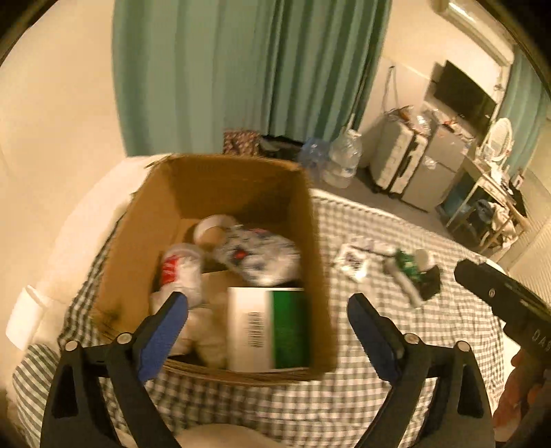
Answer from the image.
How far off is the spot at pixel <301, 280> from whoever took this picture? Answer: 23.0 centimetres
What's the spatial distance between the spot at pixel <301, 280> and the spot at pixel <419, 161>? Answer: 165.4 centimetres
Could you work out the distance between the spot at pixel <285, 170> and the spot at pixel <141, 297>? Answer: 25.5 centimetres
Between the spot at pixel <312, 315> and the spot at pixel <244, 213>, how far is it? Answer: 21.8 centimetres
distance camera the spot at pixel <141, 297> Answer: 22.0 centimetres
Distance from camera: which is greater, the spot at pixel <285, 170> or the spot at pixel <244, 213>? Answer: the spot at pixel <244, 213>
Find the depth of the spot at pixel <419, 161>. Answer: 125.7 centimetres
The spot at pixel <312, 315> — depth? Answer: 19.0 centimetres
